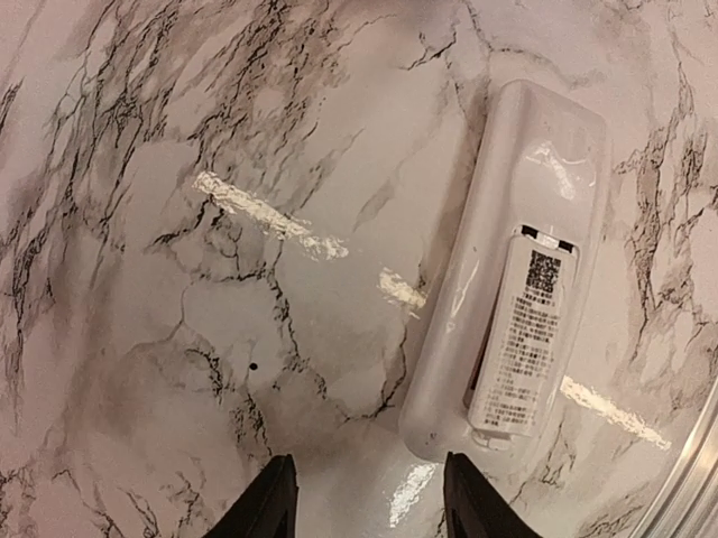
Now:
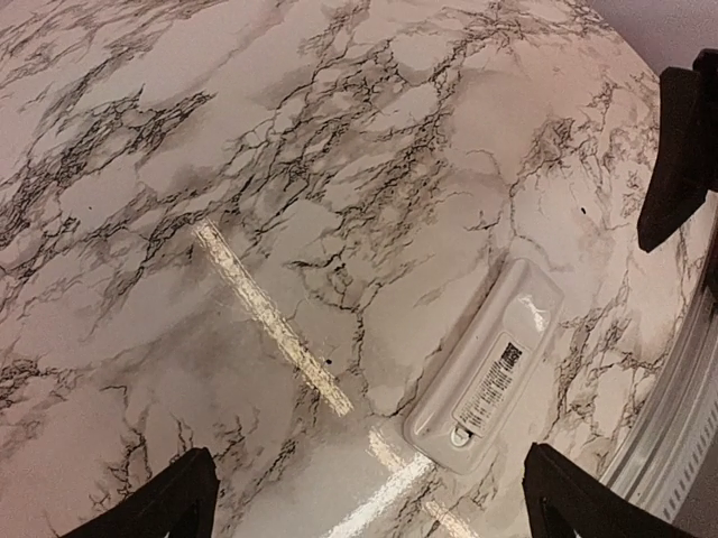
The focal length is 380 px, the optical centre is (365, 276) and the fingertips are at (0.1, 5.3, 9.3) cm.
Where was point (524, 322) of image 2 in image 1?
[551, 193]
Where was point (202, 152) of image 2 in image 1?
[25, 157]
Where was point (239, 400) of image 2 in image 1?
[172, 452]
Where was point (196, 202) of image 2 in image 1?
[35, 222]
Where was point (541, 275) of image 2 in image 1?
[556, 101]
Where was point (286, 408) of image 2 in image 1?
[227, 446]
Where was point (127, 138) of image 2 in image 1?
out of view
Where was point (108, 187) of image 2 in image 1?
out of view
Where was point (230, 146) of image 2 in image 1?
[48, 129]
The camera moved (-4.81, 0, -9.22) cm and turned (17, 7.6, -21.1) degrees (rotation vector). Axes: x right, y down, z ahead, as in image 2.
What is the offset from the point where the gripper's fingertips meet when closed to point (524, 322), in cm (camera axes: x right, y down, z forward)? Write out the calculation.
Match in image 1: (551, 193)
Lens distortion: too large to triangulate
Depth by eye ≈ 20.3 cm
Right of the camera ≈ 9.1 cm
Down from the camera ≈ 2.6 cm
From the fingertips = (right, down, depth) − fingertips = (9.1, 2.6, 20.3) − (0.1, 5.3, 9.3) = (9.0, -2.7, 11.0) cm
Between the fingers? no
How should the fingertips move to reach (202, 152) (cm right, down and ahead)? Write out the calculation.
Match in image 1: (25, 157)
Lens distortion: too large to triangulate
Depth by eye ≈ 21.2 cm
Right of the camera ≈ -10.1 cm
Down from the camera ≈ -7.7 cm
From the fingertips = (right, down, depth) − fingertips = (-10.1, -7.7, 21.2) − (0.1, 5.3, 9.3) = (-10.2, -13.0, 11.9) cm
Between the fingers? no
